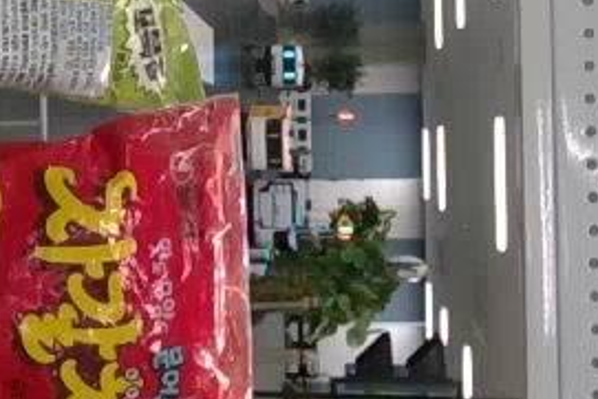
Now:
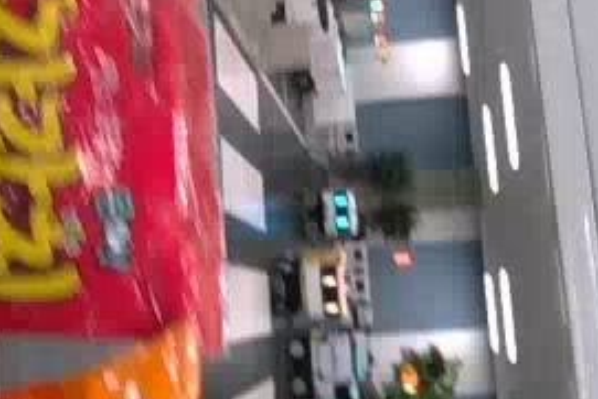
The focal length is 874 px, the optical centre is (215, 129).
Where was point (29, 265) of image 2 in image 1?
out of view
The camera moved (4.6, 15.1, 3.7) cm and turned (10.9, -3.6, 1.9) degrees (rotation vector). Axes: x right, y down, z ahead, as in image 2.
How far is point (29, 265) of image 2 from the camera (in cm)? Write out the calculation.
Match in image 1: out of view, so can't triangulate
Depth ≈ 32.9 cm
